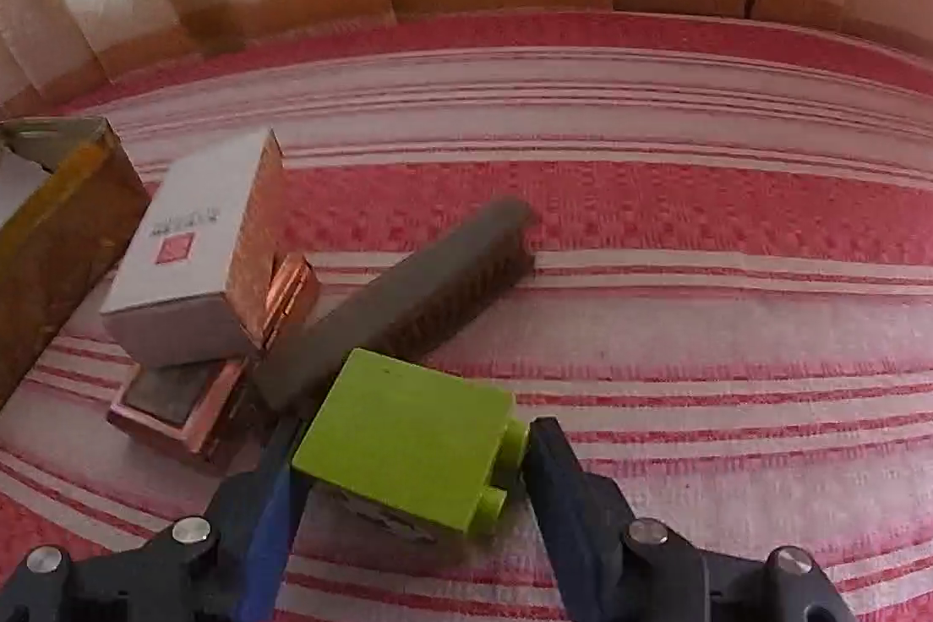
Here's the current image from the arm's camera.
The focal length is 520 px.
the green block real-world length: 4 cm
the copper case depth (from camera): 13 cm
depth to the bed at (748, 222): 16 cm
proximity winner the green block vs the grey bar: the green block
